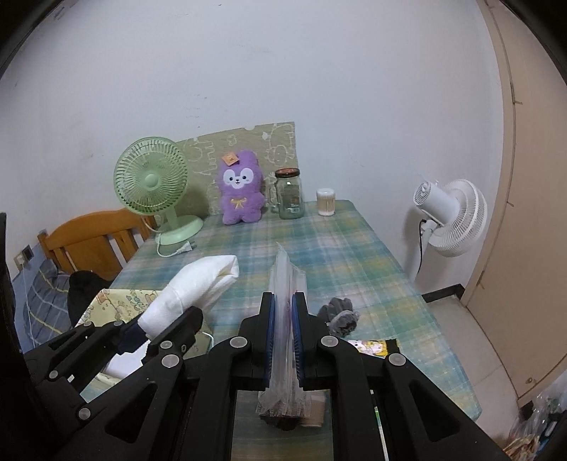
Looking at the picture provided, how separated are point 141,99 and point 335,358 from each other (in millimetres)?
834

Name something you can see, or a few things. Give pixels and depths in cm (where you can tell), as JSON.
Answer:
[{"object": "clear plastic bag", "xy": [284, 284]}, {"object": "grey glove", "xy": [340, 314], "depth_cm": 27.9}, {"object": "white fan", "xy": [450, 216], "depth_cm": 55.4}, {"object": "small cartoon-printed packet", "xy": [370, 346], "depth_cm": 24.1}]

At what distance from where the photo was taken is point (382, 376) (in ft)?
0.20

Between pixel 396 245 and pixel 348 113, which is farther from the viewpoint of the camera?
pixel 396 245

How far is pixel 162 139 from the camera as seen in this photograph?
0.44 m

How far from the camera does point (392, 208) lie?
0.76 meters

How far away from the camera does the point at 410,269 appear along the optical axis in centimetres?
92.2

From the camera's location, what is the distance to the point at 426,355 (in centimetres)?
22.8

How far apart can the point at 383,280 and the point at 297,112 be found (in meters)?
0.53

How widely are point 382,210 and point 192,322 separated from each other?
2.589 ft

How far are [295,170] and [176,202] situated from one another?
0.34m

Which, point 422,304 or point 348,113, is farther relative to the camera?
point 348,113

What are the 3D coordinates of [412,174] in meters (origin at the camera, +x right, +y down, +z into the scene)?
(0.492, -0.261, 0.684)

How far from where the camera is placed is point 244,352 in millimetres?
74

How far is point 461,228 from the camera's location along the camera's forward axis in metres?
0.51

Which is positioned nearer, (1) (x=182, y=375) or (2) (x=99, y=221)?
(1) (x=182, y=375)

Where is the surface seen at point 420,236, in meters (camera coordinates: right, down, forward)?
(0.480, -0.027, 0.644)

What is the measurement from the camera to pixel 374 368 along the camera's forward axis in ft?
0.21
